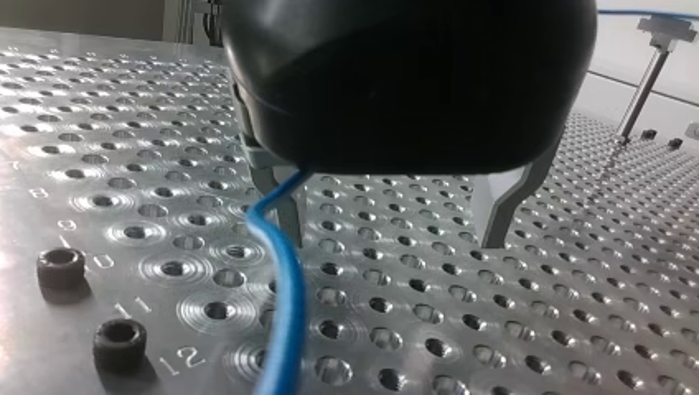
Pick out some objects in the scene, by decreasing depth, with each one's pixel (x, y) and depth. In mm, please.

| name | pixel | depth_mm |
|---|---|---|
| grey metal post | [625, 127] | 493 |
| black socket head bolt | [61, 267] | 115 |
| black socket head bolt | [119, 346] | 98 |

